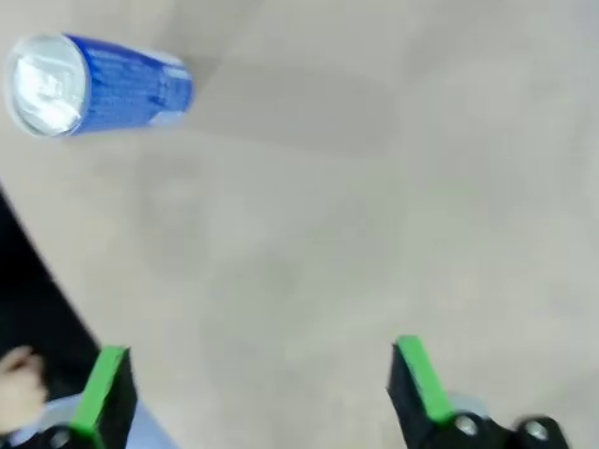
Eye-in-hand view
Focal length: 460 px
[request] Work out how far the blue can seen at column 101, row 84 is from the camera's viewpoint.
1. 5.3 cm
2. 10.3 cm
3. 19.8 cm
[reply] 3
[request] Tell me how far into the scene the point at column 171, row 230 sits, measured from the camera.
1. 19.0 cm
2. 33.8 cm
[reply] 2
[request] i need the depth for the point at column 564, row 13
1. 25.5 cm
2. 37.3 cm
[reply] 1
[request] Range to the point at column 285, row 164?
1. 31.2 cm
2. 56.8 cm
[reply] 1
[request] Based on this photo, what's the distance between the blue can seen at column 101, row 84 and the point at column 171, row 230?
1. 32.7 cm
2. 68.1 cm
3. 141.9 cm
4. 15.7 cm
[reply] 4
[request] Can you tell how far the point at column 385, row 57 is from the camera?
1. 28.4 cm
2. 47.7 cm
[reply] 1
